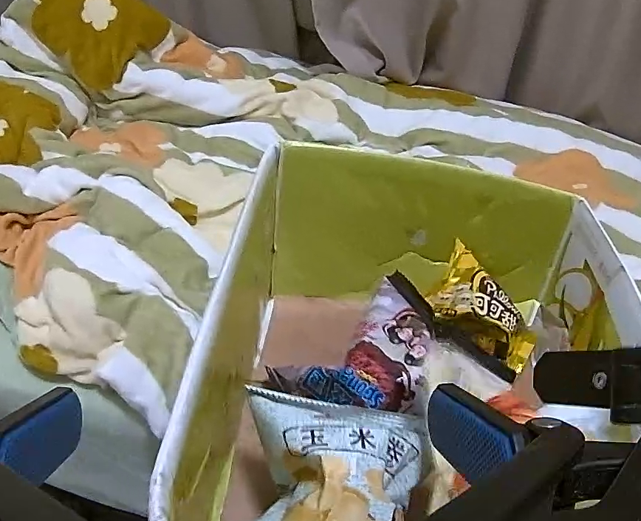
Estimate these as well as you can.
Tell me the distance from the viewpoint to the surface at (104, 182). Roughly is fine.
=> 0.74 m
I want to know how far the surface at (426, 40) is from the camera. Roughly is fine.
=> 1.31 m
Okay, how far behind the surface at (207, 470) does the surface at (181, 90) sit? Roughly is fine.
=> 0.78 m
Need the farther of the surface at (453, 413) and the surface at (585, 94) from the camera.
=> the surface at (585, 94)
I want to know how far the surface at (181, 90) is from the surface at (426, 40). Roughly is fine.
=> 0.66 m
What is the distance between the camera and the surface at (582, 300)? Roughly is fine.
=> 0.37 m
